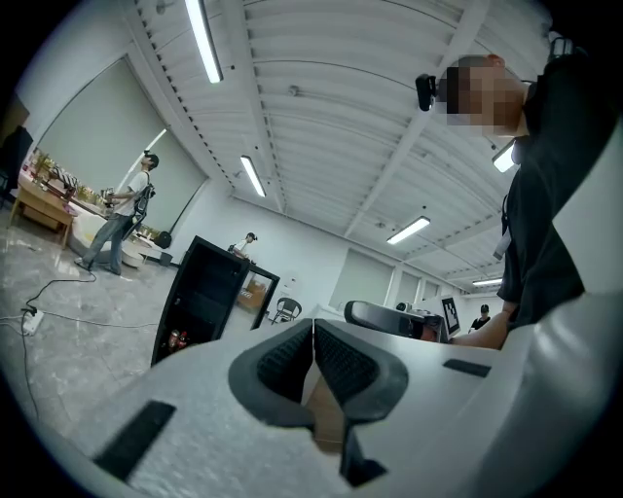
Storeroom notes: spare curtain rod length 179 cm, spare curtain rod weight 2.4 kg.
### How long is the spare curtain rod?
The spare curtain rod is 179 cm long.

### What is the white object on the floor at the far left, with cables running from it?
A power strip.

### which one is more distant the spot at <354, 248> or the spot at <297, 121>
the spot at <354, 248>

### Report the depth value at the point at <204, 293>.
0.90 meters

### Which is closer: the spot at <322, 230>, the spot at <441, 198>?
the spot at <441, 198>

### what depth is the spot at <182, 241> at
3.15 meters

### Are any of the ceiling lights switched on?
Yes, several are lit.

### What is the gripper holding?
The gripper doesn't appear to be holding anything.

